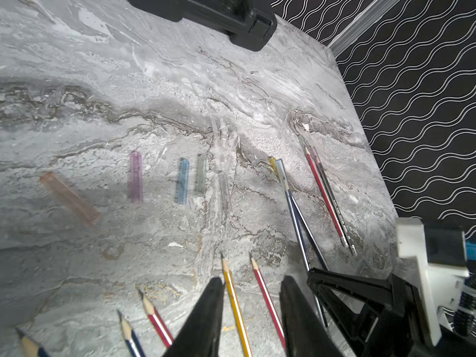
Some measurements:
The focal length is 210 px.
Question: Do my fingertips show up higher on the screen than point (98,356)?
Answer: Yes.

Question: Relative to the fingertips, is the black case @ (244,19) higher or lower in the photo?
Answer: Higher.

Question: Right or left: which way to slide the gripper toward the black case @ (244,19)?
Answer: Left.

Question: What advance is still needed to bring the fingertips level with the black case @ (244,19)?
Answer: 33.4 cm.

